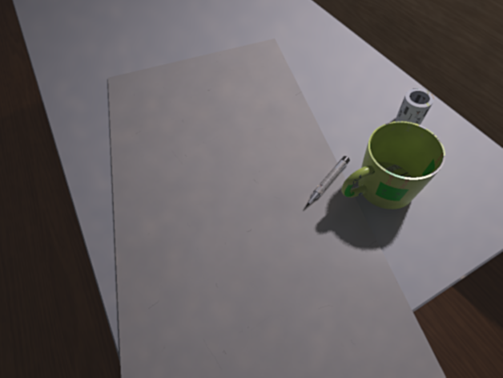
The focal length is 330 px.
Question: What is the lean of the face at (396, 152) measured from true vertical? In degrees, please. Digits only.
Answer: 4

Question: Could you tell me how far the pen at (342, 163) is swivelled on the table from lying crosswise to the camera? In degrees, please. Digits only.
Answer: 49

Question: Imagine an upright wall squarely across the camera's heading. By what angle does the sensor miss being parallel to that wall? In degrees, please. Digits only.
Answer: 59

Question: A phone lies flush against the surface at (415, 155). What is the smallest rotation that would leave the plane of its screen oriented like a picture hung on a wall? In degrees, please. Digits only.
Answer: 4

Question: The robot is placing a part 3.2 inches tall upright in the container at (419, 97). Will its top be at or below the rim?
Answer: No.

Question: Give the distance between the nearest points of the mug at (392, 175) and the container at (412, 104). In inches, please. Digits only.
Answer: 2.3

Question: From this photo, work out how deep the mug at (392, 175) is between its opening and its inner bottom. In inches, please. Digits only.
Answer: 2.7

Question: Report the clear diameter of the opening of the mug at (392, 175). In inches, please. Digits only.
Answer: 2.8

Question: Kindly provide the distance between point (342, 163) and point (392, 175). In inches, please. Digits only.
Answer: 3.5

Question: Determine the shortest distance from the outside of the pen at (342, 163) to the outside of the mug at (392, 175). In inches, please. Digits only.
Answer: 0.7

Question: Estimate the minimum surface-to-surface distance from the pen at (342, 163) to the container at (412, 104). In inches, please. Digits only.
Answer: 3.7

